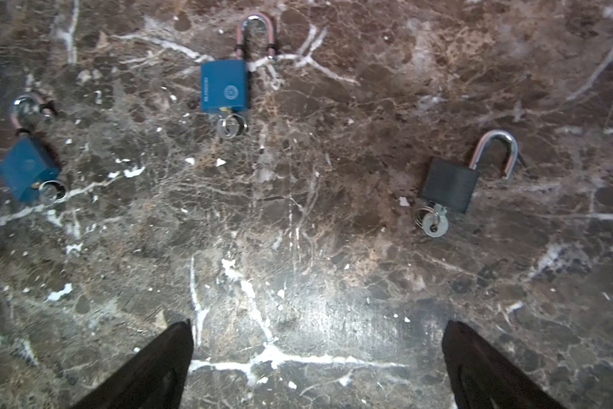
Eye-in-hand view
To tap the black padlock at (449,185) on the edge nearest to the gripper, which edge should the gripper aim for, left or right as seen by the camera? left
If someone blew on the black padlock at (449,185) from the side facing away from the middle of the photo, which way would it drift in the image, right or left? left
